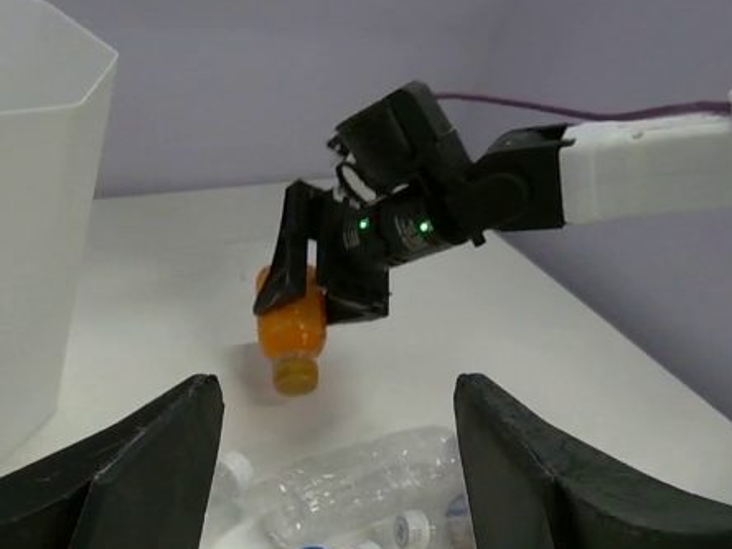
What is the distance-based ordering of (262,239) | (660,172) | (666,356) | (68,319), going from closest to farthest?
(660,172)
(68,319)
(262,239)
(666,356)

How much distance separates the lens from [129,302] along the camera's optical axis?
2.110ft

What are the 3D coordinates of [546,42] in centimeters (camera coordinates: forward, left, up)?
(96.2, -26.3, 33.8)

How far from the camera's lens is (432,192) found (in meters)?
0.465

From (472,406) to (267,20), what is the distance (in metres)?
0.754

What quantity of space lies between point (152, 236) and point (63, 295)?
31.8 centimetres

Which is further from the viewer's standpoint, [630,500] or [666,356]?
[666,356]

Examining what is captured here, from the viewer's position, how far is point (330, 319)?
58.8 cm

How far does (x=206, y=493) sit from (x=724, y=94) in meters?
0.842

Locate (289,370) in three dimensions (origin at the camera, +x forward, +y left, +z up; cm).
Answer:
(55.8, 6.7, -8.4)

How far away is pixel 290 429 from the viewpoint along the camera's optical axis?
0.570 meters

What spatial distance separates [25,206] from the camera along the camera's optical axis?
344 millimetres

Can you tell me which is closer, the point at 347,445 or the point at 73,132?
the point at 73,132

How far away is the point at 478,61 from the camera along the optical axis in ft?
3.435

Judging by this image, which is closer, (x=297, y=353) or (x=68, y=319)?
(x=68, y=319)

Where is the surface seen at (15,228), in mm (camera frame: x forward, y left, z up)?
(346, 189, 25)

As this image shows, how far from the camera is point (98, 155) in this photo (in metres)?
0.411

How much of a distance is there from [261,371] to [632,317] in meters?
0.564

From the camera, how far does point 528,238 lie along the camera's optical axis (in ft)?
3.391

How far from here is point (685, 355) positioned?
863mm

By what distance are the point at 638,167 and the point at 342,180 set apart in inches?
9.61

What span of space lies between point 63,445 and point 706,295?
2.506ft

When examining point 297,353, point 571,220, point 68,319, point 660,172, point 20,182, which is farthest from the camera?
point 297,353
